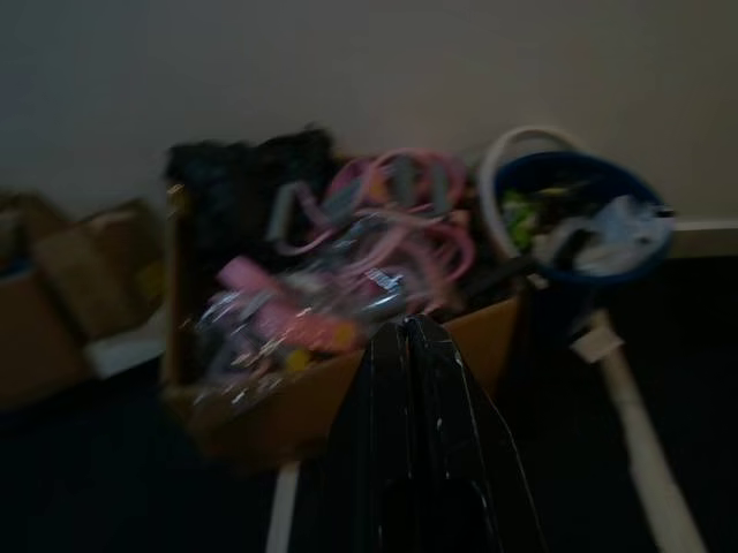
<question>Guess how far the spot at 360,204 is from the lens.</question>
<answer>Roughly 27 inches.</answer>
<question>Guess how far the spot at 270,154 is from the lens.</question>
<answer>Roughly 31 inches.</answer>
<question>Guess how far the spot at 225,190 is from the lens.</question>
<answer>Roughly 29 inches.</answer>
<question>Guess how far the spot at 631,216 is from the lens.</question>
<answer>Roughly 32 inches.</answer>
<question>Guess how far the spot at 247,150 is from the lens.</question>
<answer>Roughly 31 inches.</answer>
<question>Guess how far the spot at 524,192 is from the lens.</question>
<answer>Roughly 34 inches.</answer>
